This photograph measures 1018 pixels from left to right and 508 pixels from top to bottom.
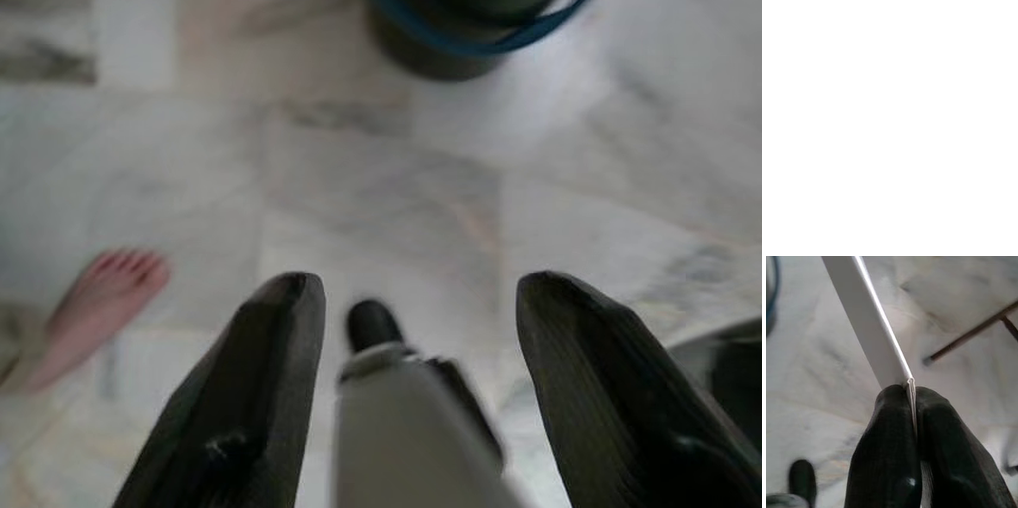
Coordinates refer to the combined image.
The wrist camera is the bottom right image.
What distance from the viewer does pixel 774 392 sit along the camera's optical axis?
64.9cm

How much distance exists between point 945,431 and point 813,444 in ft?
2.127

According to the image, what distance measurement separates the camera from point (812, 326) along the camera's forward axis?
2.287 ft

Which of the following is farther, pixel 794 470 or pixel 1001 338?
pixel 1001 338

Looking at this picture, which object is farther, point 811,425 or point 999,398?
point 999,398

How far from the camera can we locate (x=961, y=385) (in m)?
0.841

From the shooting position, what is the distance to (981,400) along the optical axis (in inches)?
33.52

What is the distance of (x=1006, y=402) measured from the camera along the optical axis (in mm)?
871

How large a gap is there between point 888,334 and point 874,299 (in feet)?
0.045

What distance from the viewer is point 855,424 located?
0.687 metres

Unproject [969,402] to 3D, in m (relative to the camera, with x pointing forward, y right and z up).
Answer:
(0.840, 0.254, -0.068)

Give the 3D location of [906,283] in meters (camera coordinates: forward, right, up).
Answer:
(0.827, 0.046, 0.331)

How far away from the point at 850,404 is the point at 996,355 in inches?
21.06

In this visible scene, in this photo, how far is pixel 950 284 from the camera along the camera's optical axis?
2.819 ft

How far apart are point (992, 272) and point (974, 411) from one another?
19.25 inches

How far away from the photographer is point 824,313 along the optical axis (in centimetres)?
71.5

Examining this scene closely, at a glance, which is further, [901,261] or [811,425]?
[901,261]

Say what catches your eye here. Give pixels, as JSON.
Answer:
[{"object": "flat white strip", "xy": [860, 306]}]
